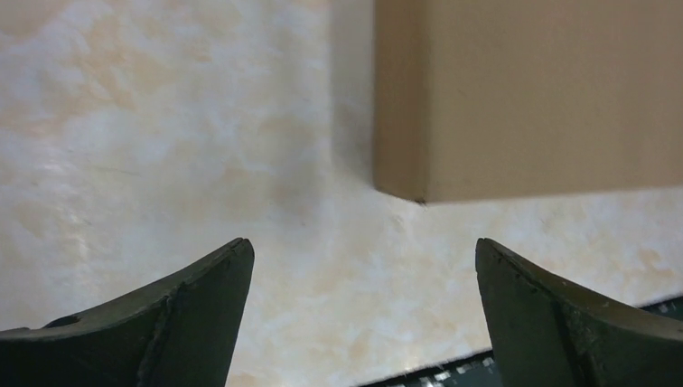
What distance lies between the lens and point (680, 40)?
0.20 metres

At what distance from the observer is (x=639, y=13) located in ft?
0.64

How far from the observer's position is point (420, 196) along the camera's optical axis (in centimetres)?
18.1

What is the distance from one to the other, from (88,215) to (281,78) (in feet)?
0.40

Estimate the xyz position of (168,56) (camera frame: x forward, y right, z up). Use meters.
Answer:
(0.202, -0.087, 0.069)

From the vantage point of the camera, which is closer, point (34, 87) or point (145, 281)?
point (34, 87)

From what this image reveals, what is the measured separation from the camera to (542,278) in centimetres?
10.0

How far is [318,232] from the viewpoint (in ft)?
0.77

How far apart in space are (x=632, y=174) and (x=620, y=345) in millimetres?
194

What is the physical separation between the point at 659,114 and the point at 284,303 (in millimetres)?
243

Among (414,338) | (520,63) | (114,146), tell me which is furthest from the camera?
(414,338)

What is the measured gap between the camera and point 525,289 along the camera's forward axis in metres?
0.10

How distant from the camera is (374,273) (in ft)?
0.82

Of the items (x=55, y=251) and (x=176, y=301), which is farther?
(x=55, y=251)

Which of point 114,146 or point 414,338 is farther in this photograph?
point 414,338

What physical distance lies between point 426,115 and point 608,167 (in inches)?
4.49

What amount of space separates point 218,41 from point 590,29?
18.9 cm

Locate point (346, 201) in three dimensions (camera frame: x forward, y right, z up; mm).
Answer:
(237, 3, -5)

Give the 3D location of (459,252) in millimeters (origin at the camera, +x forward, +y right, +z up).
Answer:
(263, 81, -41)

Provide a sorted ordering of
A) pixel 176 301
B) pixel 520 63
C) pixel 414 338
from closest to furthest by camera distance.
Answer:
pixel 176 301 → pixel 520 63 → pixel 414 338

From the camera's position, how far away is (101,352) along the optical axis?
6.7cm

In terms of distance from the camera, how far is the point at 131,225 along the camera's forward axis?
21.1 cm

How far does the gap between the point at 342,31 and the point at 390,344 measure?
20.1cm
